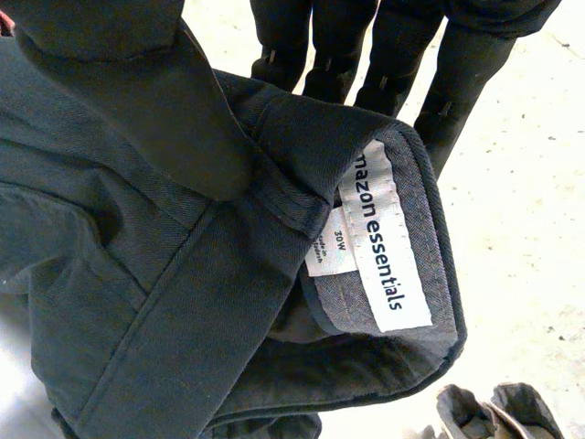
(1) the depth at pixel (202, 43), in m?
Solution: 0.722 m
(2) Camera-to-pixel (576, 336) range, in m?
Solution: 0.606 m
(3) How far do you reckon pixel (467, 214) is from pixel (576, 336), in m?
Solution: 0.271 m
